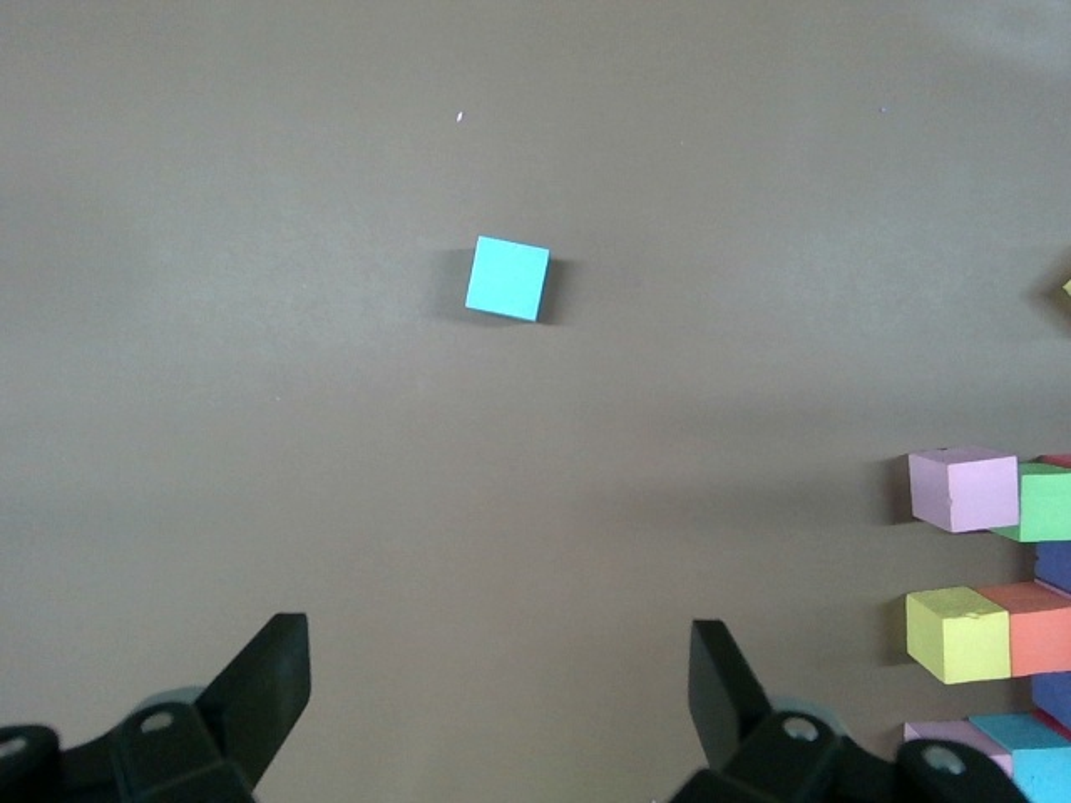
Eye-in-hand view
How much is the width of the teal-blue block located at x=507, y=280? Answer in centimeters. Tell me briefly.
I'd put it at 5.9 centimeters.
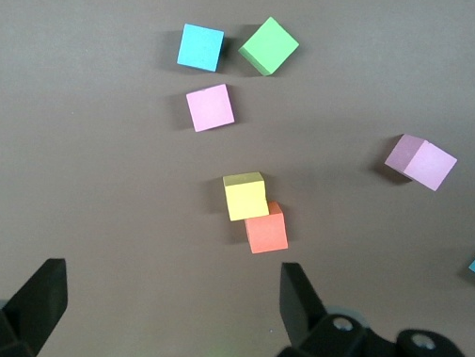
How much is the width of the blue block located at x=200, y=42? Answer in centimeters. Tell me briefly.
I'd put it at 6.0 centimeters.
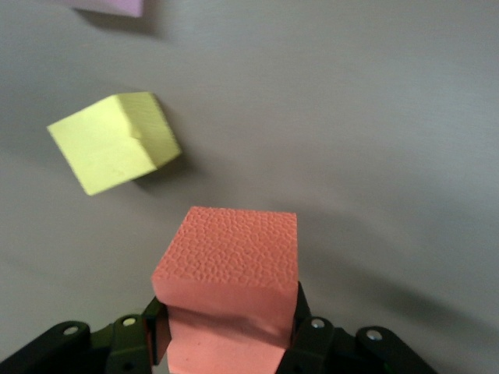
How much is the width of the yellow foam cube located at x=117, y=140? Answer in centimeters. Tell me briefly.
I'd put it at 5.9 centimeters.
